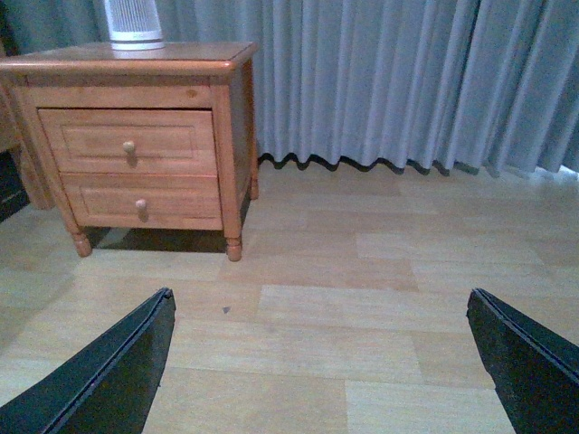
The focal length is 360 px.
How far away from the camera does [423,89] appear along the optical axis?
117.4cm

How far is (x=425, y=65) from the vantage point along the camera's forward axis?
1.130 metres

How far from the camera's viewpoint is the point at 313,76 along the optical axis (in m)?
1.182

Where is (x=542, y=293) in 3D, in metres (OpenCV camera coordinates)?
(0.618, 0.177, 0.873)

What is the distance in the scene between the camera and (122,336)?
0.258 ft

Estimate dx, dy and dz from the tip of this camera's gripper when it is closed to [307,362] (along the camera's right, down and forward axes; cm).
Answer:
(2.6, 25.4, 60.4)

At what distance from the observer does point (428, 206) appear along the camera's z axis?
1.238m

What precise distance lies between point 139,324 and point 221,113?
720 mm

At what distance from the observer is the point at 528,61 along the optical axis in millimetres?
1089

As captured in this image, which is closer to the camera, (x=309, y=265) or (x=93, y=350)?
(x=93, y=350)

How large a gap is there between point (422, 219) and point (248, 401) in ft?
2.633

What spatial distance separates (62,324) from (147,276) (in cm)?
21.0

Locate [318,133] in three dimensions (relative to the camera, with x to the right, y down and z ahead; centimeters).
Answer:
(10.3, -31.3, 128.3)

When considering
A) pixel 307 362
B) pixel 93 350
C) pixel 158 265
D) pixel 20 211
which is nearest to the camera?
pixel 93 350

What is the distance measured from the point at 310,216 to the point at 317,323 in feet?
1.500

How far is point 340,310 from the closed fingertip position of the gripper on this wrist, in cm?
75.7

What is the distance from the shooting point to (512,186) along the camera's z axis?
4.410ft

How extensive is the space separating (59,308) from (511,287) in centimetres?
108.5

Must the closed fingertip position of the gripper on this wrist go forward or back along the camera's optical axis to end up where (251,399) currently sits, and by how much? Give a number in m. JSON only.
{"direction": "forward", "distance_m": 0.535}

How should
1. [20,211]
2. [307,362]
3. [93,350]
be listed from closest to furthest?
1. [93,350]
2. [307,362]
3. [20,211]

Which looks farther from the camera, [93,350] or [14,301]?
[14,301]

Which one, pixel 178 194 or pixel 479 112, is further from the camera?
pixel 479 112

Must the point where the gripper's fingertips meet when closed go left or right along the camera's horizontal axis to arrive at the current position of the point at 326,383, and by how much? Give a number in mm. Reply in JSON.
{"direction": "right", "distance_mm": 59}

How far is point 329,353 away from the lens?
28.43 inches

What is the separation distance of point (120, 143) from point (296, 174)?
775mm

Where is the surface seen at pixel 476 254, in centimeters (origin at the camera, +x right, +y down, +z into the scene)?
(52.3, 9.3, 100.4)

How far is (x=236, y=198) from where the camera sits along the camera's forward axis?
2.853ft
